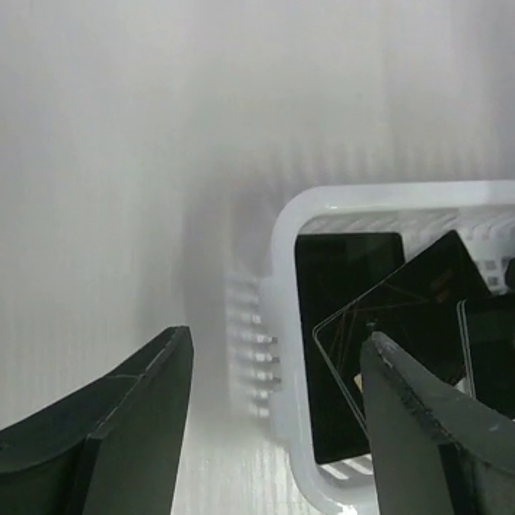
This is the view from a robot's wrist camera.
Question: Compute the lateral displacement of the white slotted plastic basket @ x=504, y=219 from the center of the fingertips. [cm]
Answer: 10.3cm right

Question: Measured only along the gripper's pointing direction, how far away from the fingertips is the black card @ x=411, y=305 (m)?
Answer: 0.060m

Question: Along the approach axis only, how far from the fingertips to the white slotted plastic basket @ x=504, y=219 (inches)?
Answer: 4.0in

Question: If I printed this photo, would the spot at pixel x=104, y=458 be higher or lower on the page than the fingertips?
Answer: lower

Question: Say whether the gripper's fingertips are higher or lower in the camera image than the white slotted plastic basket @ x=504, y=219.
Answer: lower

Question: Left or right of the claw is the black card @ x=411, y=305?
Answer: right

